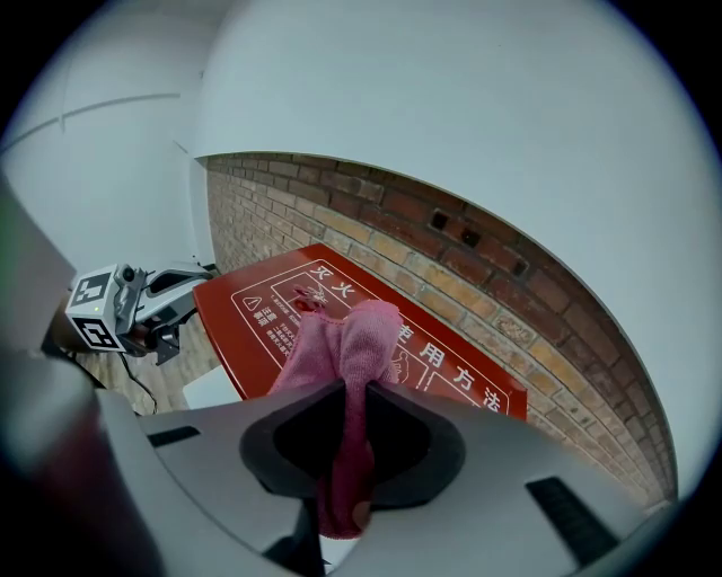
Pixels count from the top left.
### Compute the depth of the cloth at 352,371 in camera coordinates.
10.1 centimetres from the camera.

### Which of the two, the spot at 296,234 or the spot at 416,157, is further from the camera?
The spot at 296,234, I'd say.

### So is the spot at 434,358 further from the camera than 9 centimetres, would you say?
yes

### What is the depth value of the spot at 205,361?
About 112.0 centimetres.

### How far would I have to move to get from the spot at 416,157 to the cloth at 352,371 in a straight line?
Just about 28.5 centimetres.

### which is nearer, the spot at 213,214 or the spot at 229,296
The spot at 229,296 is nearer the lens.

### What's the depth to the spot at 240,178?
Depth: 79.2 centimetres.

